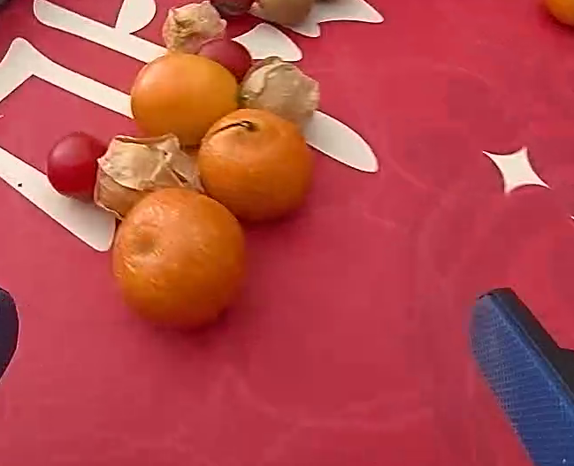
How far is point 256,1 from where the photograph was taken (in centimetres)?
22.8

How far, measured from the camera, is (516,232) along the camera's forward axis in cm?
18.3

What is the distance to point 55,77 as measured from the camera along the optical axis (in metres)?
0.207

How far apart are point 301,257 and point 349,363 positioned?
0.124 ft

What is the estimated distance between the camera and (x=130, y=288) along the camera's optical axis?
13.7cm

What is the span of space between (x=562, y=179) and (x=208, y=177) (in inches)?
5.44

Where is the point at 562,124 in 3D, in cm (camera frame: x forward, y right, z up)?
(21.4, 12.1, 4.2)

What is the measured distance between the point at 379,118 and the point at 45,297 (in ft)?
0.451

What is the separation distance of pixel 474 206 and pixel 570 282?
0.147 feet

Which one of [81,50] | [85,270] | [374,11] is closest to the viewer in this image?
[85,270]

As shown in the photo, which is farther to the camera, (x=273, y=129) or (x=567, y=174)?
(x=567, y=174)

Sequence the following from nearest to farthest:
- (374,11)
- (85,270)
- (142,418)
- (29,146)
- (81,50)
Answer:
1. (142,418)
2. (85,270)
3. (29,146)
4. (81,50)
5. (374,11)

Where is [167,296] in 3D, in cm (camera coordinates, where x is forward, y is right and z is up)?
(13.5, -3.0, -1.7)

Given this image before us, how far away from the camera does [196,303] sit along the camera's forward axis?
13.8 centimetres

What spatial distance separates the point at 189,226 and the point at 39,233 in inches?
2.58

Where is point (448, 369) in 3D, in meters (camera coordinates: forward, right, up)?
(0.156, 0.048, -0.042)

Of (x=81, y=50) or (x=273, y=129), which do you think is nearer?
(x=273, y=129)

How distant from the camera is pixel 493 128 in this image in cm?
20.9

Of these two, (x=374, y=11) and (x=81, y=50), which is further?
(x=374, y=11)

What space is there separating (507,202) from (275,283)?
0.091 metres

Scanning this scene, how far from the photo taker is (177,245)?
0.440 feet

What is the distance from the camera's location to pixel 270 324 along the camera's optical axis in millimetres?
160

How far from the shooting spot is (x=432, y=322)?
0.537ft
